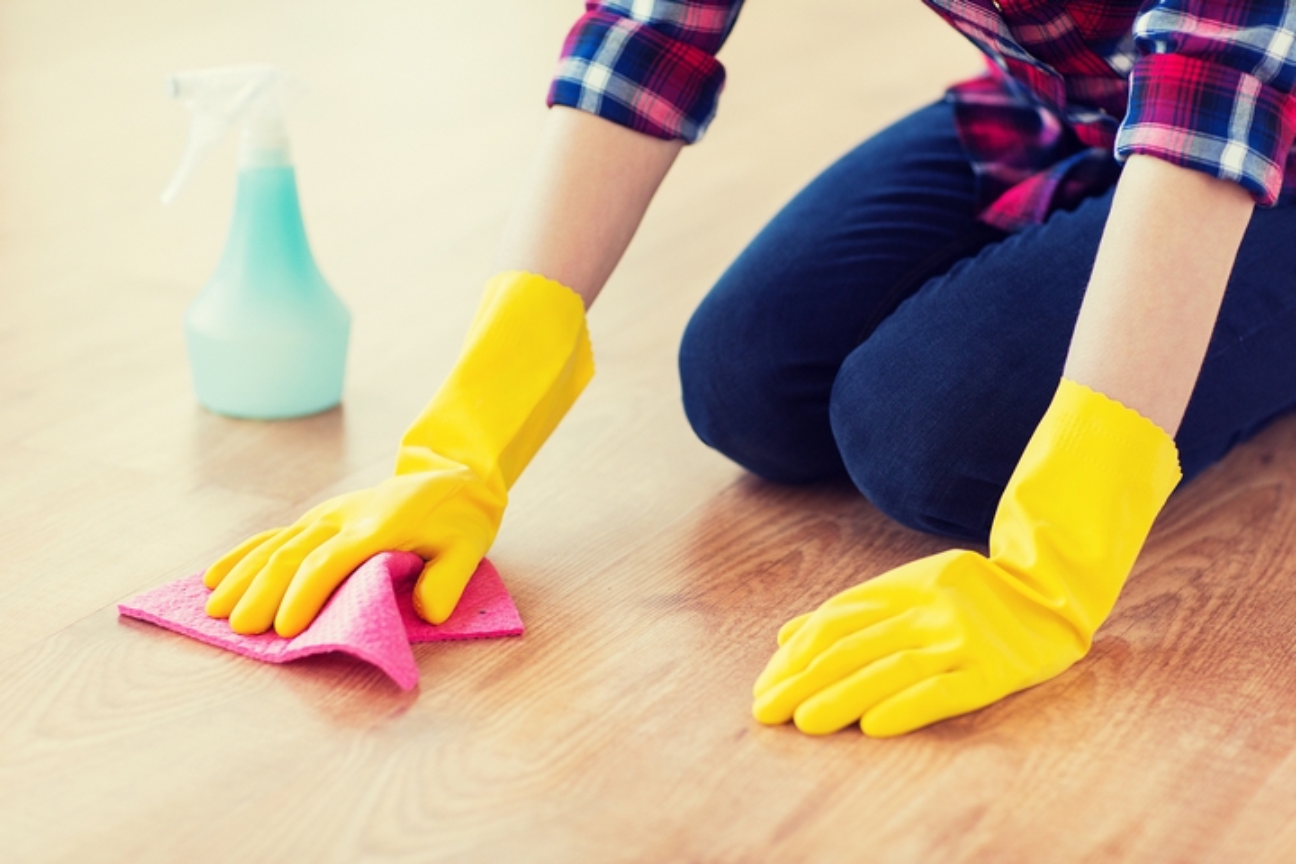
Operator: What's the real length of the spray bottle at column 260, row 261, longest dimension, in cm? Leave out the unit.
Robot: 24
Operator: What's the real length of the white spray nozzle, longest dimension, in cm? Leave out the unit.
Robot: 11
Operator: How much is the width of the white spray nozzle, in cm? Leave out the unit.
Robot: 8
